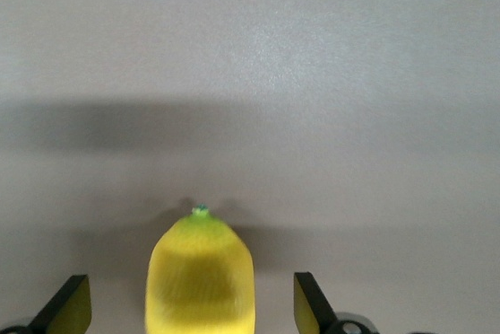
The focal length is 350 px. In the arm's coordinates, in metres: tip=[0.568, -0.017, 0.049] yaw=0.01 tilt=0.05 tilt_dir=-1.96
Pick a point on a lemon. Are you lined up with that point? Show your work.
Lemon: pixel (200, 294)
Going straight down, the gripper lands at: (192, 277)
Gap right in the image ≈ 0.004 m
Gap up in the image ≈ -0.003 m
Image right, in the arm's axes = (cos(yaw), sin(yaw)) = (cos(0.01), sin(0.01)) = (1.000, 0.010)
Image up, in the arm's axes = (-sin(yaw), cos(yaw)) = (-0.010, 1.000)
Move = gap right × image right + gap up × image up = 0.004 × (1.000, 0.010) + (-0.003) × (-0.010, 1.000) = (0.004, -0.003) m
Target = tip + move = (0.568, -0.017) + (0.004, -0.003) = (0.572, -0.020) m
Length of the move = √(0.004² + (-0.003)²) = 0.005 m
Lined up (within 0.02 m)? 0.005 < 0.02, so yes
